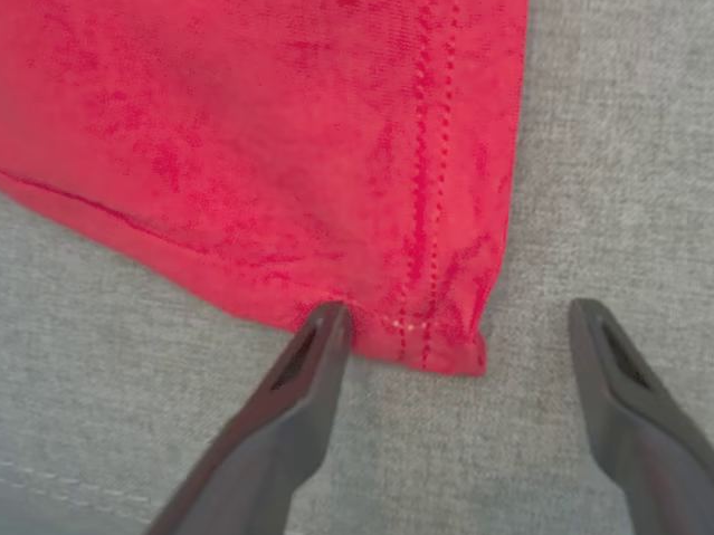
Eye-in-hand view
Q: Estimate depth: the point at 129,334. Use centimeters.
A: 13.0 cm
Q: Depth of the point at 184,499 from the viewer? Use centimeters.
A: 6.9 cm
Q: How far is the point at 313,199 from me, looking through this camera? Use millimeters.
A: 113 mm
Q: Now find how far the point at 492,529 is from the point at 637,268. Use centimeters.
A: 5.8 cm
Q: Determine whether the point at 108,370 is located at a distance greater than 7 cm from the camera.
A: Yes
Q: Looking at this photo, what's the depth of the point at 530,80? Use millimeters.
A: 107 mm
